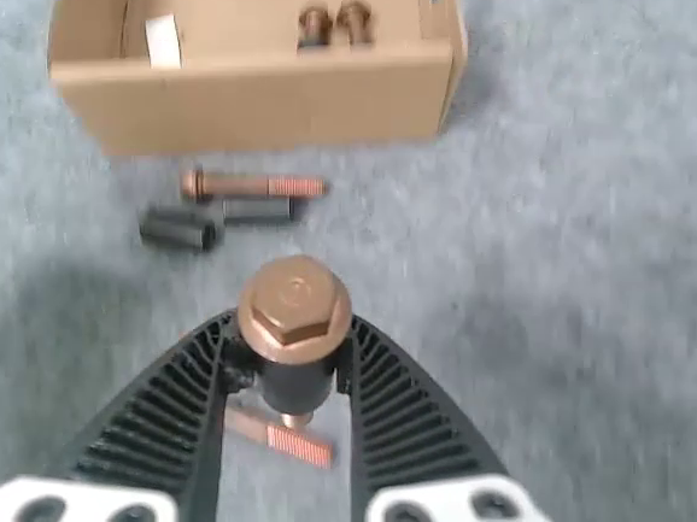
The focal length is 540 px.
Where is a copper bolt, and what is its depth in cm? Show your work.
Pixel: (199, 183)
Edges: (181, 184), (324, 184)
Apparent size = 324 - 181 = 143 px
Actual size ≈ 7.5 cm
Distance = focal length · actual size / apparent size = 540 · 7.5 / 143 = 28.3 cm
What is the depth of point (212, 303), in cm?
27.2
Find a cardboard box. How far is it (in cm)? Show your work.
Pixel: (245, 93)
Edges: (50, 48), (466, 48)
Apparent size = 466 - 50 = 416 px
Actual size ≈ 19.8 cm
Distance = focal length · actual size / apparent size = 540 · 19.8 / 416 = 25.7 cm
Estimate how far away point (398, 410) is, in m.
0.098
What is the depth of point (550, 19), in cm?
33.2
